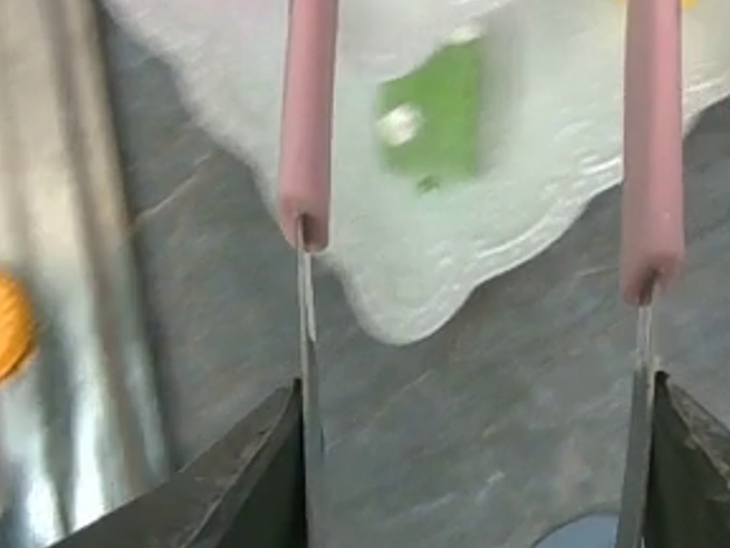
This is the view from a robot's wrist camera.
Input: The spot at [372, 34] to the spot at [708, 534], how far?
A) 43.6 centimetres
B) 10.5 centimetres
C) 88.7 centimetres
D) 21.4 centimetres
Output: D
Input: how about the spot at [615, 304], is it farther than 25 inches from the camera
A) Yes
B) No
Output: B
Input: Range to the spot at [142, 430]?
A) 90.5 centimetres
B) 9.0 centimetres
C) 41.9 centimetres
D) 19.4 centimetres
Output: C
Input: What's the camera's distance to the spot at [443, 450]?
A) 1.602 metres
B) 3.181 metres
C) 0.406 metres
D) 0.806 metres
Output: C
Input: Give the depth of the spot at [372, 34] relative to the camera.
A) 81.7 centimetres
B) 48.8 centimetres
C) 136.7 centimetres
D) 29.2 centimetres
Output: D
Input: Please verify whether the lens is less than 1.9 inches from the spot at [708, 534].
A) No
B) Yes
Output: A
